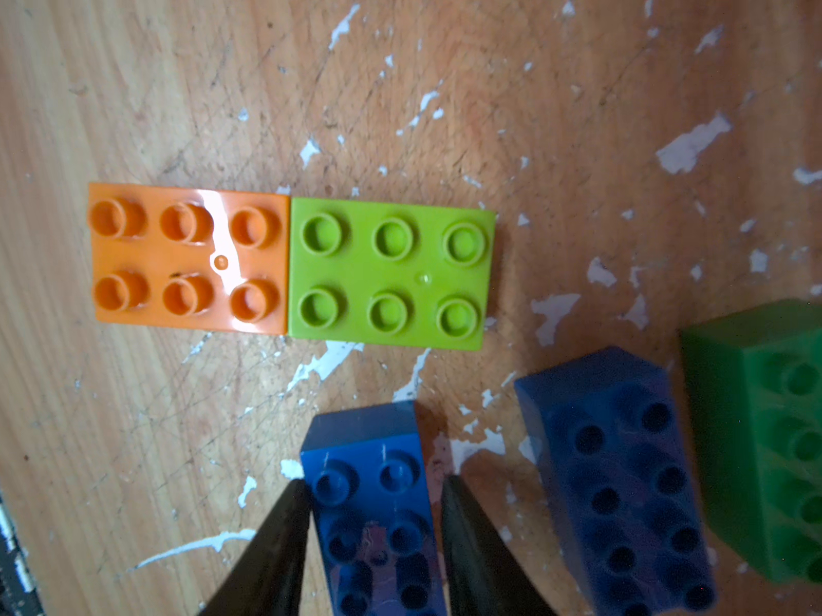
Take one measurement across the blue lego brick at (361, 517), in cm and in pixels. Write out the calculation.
True size ≈ 3.0 cm
Edges: (316, 525), (430, 507)
Size in pixels = √((430 − 316)² + (525 − 507)²) = 115 px
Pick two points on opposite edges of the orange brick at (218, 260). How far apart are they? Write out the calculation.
True size ≈ 4.9 cm
Edges: (92, 252), (287, 265)
Size in pixels = √((287 − 92)² + (265 − 252)²) = 195 px
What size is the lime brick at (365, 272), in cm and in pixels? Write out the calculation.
True size ≈ 4.9 cm
Edges: (290, 267), (488, 281)
Size in pixels = √((488 − 290)² + (281 − 267)²) = 198 px
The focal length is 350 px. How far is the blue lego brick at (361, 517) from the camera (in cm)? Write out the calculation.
Distance from the camera = focal length × true size ÷ size in pixels = 350 × 3.0 ÷ 115 = 9.1 cm
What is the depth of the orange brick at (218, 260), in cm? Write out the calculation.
Distance from the camera = focal length × true size ÷ size in pixels = 350 × 4.9 ÷ 195 = 8.8 cm
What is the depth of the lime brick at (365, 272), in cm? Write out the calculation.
Distance from the camera = focal length × true size ÷ size in pixels = 350 × 4.9 ÷ 198 = 8.7 cm
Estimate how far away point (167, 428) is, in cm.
11.0
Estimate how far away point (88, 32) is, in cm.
9.5
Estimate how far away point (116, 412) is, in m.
0.110
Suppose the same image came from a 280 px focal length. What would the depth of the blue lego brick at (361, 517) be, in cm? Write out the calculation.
Distance from the camera = focal length × true size ÷ size in pixels = 280 × 3.0 ÷ 115 = 7.3 cm
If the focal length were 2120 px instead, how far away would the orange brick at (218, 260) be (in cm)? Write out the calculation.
Distance from the camera = focal length × true size ÷ size in pixels = 2120 × 4.9 ÷ 195 = 53.3 cm
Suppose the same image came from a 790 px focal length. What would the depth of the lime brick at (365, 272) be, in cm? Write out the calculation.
Distance from the camera = focal length × true size ÷ size in pixels = 790 × 4.9 ÷ 198 = 19.6 cm
